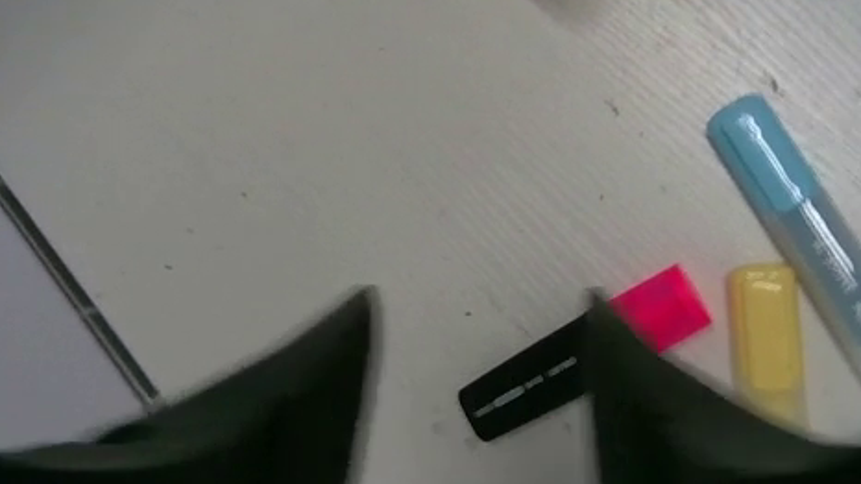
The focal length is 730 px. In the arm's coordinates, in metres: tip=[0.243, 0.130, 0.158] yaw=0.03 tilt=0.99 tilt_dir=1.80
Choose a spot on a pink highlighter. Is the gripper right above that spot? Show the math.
Pink highlighter: pixel (664, 309)
Going straight down, the gripper lands at: (599, 292)
Gap right in the picture ≈ 0.026 m
Gap up in the picture ≈ -0.006 m
Picture right, in the arm's axes = (cos(yaw), sin(yaw)) = (cos(0.03), sin(0.03)) = (1.000, 0.030)
Picture up, in the arm's axes = (-sin(yaw), cos(yaw)) = (-0.030, 1.000)
Move = gap right × picture right + gap up × picture up = 0.026 × (1.000, 0.030) + (-0.006) × (-0.030, 1.000) = (0.026, -0.005) m
Target = tip + move = (0.243, 0.130) + (0.026, -0.005) = (0.269, 0.125) m
Distance to move = √(0.026² + (-0.005)²) = 0.026 m
Lined up (within 0.02 m)? 0.026 ≥ 0.02, so no
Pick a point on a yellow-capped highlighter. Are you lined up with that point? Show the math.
Yellow-capped highlighter: pixel (762, 290)
Going straight down, the gripper lands at: (599, 292)
Gap right in the picture ≈ 0.061 m
Gap up in the picture ≈ 0.002 m
Picture right, in the arm's axes = (cos(yaw), sin(yaw)) = (cos(0.03), sin(0.03)) = (1.000, 0.030)
Picture up, in the arm's axes = (-sin(yaw), cos(yaw)) = (-0.030, 1.000)
Move = gap right × picture right + gap up × picture up = 0.061 × (1.000, 0.030) + 0.002 × (-0.030, 1.000) = (0.061, 0.004) m
Target = tip + move = (0.243, 0.130) + (0.061, 0.004) = (0.304, 0.134) m
Distance to move = √(0.061² + 0.004²) = 0.061 m
Lined up (within 0.02 m)? 0.061 ≥ 0.02, so no
